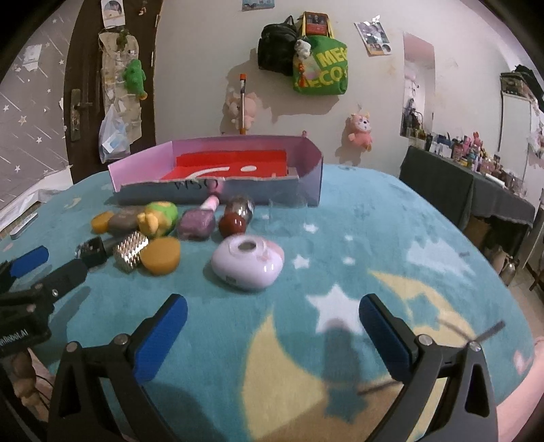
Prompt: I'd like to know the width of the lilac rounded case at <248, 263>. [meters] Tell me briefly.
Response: The lilac rounded case at <248, 263> is roughly 0.049 m across.

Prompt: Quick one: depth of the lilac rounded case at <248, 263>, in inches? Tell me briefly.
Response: In camera coordinates, the lilac rounded case at <248, 263> has a depth of 5.4 in.

